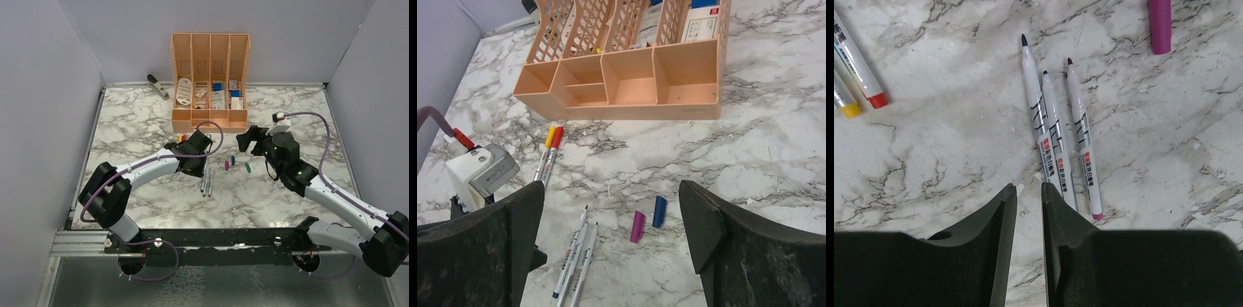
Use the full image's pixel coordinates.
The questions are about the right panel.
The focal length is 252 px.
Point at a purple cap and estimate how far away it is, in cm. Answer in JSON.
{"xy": [1160, 26], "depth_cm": 15.5}
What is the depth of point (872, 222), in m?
0.20
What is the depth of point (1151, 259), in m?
0.03
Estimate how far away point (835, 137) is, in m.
0.17
